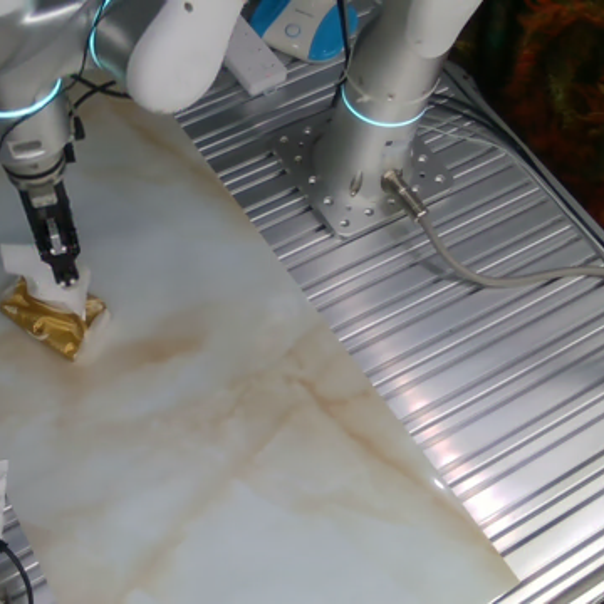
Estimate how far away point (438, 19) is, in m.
0.91
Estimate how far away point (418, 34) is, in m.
0.93
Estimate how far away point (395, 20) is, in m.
0.94
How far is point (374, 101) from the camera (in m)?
1.05
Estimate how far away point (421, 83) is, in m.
1.02
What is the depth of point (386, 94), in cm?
103.6
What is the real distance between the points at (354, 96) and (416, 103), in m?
0.09
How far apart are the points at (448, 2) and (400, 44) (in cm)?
8.4
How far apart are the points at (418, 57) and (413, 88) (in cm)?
5.7
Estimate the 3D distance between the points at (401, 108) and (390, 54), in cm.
9.8
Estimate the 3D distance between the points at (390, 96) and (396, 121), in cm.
5.4
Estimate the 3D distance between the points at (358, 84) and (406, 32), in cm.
12.3
